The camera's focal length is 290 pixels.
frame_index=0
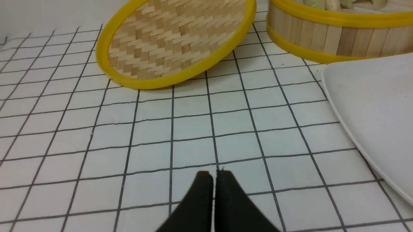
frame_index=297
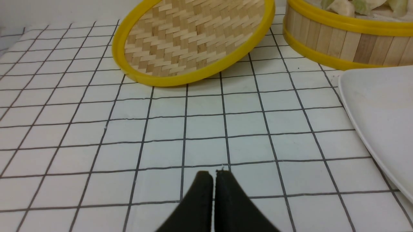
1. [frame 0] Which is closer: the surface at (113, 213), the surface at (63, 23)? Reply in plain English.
Going with the surface at (113, 213).
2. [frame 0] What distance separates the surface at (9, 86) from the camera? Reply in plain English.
Roughly 41.3 cm.
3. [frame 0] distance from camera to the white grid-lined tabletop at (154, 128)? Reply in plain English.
Roughly 33.5 cm.
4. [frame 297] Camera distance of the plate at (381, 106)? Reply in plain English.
About 34.7 cm from the camera.
